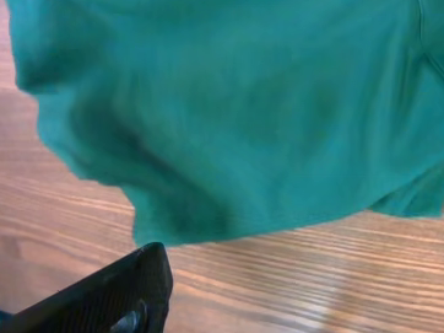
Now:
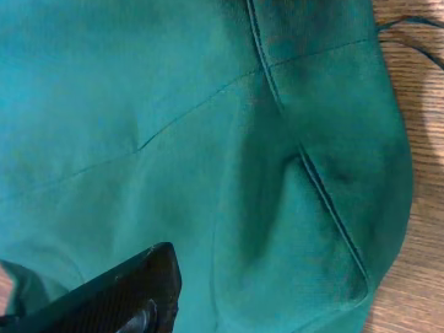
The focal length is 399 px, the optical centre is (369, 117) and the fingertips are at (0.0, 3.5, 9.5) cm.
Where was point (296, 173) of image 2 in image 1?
[429, 65]
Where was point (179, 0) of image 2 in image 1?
out of view
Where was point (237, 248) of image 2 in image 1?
[391, 116]
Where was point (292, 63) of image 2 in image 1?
out of view
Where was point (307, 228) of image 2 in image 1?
[438, 98]
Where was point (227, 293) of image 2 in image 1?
[383, 148]
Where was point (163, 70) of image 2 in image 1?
[339, 4]
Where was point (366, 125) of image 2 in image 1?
out of view
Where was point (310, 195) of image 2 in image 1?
[440, 78]
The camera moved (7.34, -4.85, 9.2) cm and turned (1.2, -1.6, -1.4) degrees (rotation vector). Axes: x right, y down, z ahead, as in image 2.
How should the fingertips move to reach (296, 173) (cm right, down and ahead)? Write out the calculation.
Same point in image 1: (429, 65)
Lens distortion: small
Without the rotation = (429, 65) rotated by (-1.2, 1.6, 1.4) degrees = (441, 75)
Shift in x = 441 − 296 = 145 px
Pixels from centre = 441 − 369 = 72 px
Depth = (focal length × move right − pixels from centre × move ahead) / shift = (399 × 7.34 − 72 × 9.2) / 145 = (2928.66 − 662.4) / 145 = 2266.26 / 145 = 15.6 cm
Right of the camera = (x − centre x) × depth / focal length = (296 − 369) × 15.6 / 399 = -2.9 cm
Down from the camera = (y − centre y) × depth / focal length = (173 − 117) × 15.6 / 399 = 2.2 cm
Offset = (right, down, depth) − fingertips = (-2.9, 2.2, 15.6) − (0.0, 3.5, 9.5) = (-2.9, -1.3, 6.1) cm
Between the fingers? no
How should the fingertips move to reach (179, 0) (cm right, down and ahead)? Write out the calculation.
Same point in image 1: out of view, so can't triangulate
Depth by eye ≈ 17.6 cm
Right of the camera = (x − centre x) × depth / focal length = (179 − 369) × 17.6 / 399 = -8.4 cm
Down from the camera = (y − centre y) × depth / focal length = (0 − 117) × 17.6 / 399 = -5.2 cm
Offset = (right, down, depth) − fingertips = (-8.4, -5.2, 17.6) − (0.0, 3.5, 9.5) = (-8.4, -8.7, 8.1) cm
Between the fingers? no
